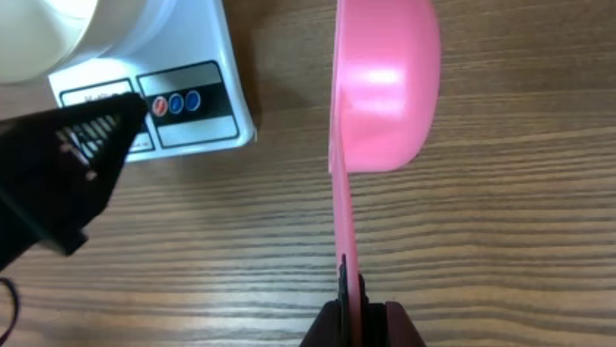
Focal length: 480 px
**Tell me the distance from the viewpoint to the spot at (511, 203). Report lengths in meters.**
0.291 m

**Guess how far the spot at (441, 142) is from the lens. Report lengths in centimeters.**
29.7 cm

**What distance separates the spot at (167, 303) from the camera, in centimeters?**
42.6 cm

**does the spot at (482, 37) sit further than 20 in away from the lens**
no

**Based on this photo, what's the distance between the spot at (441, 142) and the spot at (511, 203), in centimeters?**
6.0 cm

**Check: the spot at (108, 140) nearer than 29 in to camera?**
yes

